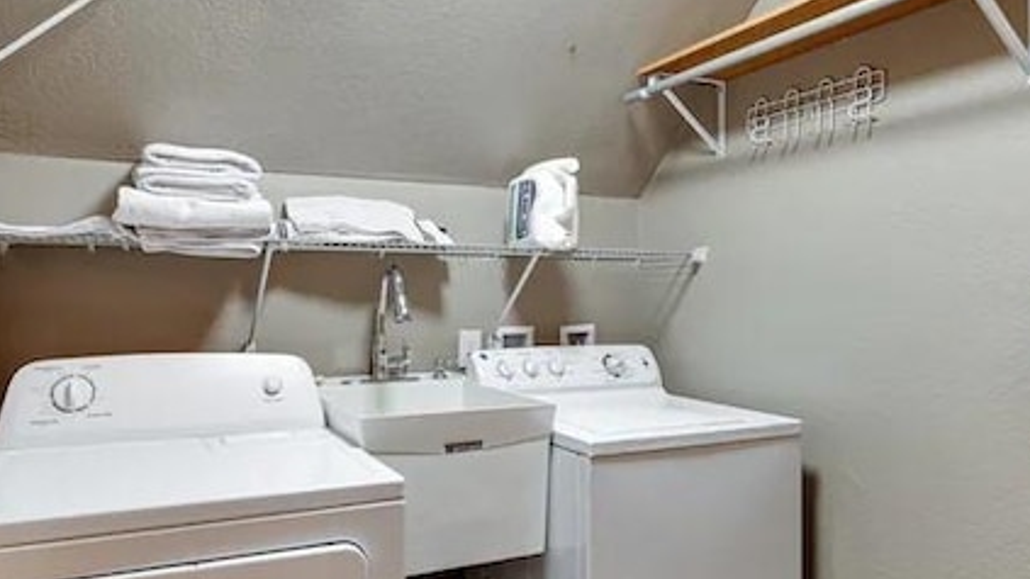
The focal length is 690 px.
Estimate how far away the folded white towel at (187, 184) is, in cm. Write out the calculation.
Edge pixels: (131, 176), (258, 185)
Actual span ≈ 34.2 cm
Span in pixels = sqrt((258 - 131)^2 + (185 - 176)^2) = 127 px
Distance from the camera = focal length * actual span / span in pixels = 690 * 34.2 / 127 = 185.8 cm
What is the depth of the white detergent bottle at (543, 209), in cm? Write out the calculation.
Edge pixels: (546, 159), (546, 250)
Actual span ≈ 29.6 cm
Span in pixels = 250 - 159 = 91 px
Distance from the camera = focal length * actual span / span in pixels = 690 * 29.6 / 91 = 224.4 cm
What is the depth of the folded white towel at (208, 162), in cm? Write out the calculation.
Edge pixels: (140, 153), (261, 165)
Actual span ≈ 33.1 cm
Span in pixels = sqrt((261 - 140)^2 + (165 - 153)^2) = 122 px
Distance from the camera = focal length * actual span / span in pixels = 690 * 33.1 / 122 = 187.2 cm
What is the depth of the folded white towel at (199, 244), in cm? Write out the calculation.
Edge pixels: (134, 240), (263, 249)
Actual span ≈ 34.3 cm
Span in pixels = sqrt((263 - 134)^2 + (249 - 240)^2) = 129 px
Distance from the camera = focal length * actual span / span in pixels = 690 * 34.3 / 129 = 183.5 cm
